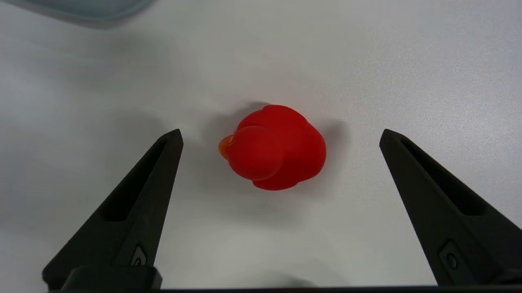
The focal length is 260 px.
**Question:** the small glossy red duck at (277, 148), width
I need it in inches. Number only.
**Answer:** 2

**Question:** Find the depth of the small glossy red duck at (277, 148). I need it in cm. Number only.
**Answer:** 12

